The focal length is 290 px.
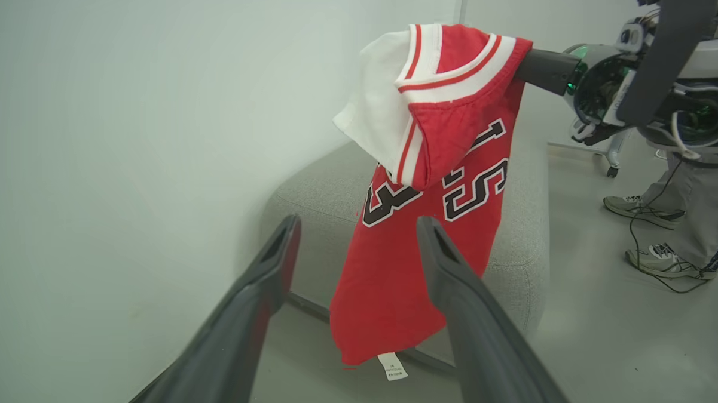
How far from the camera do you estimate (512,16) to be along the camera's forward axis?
47.82 inches

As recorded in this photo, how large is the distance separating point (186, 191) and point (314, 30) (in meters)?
0.46

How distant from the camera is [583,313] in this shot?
72.0 cm

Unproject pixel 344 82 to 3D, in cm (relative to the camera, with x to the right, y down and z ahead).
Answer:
(-4.0, -34.3, 84.2)

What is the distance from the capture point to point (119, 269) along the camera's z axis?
0.44m

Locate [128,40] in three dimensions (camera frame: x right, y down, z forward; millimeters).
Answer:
(-305, -214, 374)

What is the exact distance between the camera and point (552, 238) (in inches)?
38.80

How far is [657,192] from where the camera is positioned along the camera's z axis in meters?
1.01

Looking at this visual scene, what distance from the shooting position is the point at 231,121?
554 millimetres

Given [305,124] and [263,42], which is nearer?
[263,42]

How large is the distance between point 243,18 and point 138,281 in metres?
0.49

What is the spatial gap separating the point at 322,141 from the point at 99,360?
66.7 cm

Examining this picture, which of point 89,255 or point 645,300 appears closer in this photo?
point 89,255

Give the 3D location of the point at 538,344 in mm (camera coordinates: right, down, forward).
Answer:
(423, 337, 651)

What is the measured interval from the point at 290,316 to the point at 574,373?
0.66 meters

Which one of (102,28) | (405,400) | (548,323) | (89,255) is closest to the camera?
(102,28)

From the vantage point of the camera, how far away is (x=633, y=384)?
0.56 meters

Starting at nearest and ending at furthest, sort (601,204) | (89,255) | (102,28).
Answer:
(102,28)
(89,255)
(601,204)

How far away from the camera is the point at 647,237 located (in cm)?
97.5

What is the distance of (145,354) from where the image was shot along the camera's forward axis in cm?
51.0

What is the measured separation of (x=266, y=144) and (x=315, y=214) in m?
0.22

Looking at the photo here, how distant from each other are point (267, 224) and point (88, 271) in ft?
0.96

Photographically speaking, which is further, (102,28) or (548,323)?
(548,323)
